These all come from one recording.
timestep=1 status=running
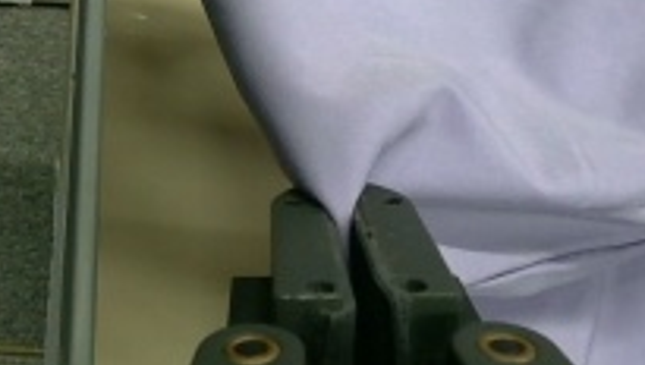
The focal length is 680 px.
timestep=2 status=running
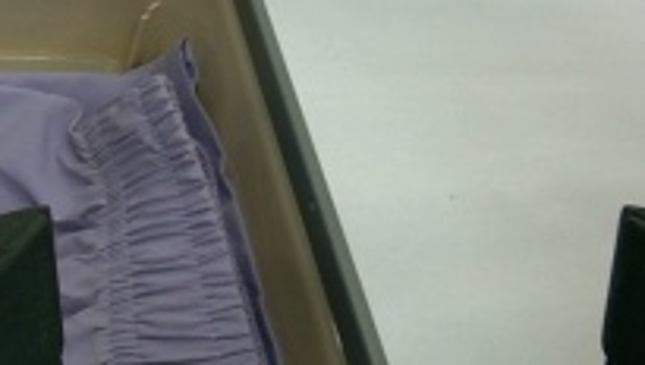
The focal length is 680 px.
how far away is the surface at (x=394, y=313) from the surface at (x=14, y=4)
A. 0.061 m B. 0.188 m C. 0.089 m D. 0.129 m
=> B. 0.188 m
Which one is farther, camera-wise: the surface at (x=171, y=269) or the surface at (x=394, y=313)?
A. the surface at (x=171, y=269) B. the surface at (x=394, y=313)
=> B. the surface at (x=394, y=313)
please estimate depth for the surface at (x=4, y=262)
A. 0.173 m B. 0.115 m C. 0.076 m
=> C. 0.076 m
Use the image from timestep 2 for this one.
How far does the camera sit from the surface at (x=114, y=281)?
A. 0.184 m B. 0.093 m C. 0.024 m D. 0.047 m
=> A. 0.184 m
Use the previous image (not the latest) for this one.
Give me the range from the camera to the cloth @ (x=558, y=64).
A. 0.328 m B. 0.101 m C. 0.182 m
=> C. 0.182 m
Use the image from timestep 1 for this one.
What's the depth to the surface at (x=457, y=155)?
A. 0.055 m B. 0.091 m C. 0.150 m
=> C. 0.150 m
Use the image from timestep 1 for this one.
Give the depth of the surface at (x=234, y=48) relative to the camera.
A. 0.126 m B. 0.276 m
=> A. 0.126 m
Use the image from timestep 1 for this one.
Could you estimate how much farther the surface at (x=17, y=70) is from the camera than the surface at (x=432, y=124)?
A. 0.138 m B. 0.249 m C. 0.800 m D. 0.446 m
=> C. 0.800 m
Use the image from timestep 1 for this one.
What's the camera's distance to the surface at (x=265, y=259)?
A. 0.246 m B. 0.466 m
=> A. 0.246 m
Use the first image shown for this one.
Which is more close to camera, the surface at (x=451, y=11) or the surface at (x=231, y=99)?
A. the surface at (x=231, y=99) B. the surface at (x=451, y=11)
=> B. the surface at (x=451, y=11)
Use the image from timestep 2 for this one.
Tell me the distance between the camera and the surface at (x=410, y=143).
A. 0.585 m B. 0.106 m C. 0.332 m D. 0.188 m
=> C. 0.332 m
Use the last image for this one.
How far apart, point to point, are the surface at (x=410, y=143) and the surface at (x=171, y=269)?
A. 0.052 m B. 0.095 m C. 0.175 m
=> C. 0.175 m
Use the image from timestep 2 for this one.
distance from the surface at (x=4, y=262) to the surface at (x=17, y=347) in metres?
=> 0.011 m
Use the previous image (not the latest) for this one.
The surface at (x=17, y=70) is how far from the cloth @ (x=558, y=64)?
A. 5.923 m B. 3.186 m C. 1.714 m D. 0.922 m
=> D. 0.922 m
